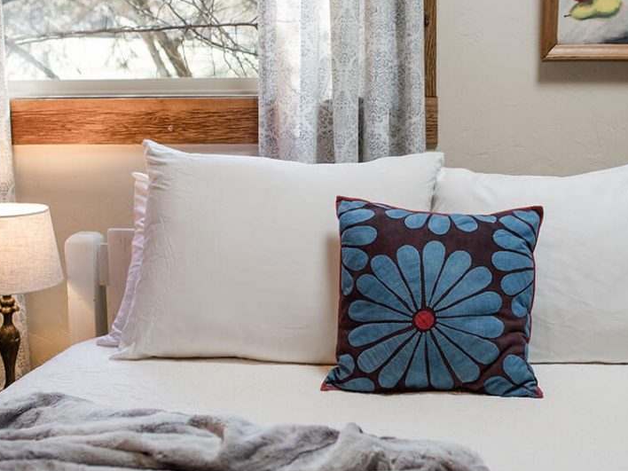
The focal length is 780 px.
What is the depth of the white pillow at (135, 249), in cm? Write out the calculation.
Edge pixels: (147, 174), (111, 347)
Physical size ≈ 39.0 cm
Size in the image = √((147 - 111)² + (347 - 174)²) = 177 px
Depth = focal length · physical size / size in the image = 780 · 39.0 / 177 = 171.9 cm
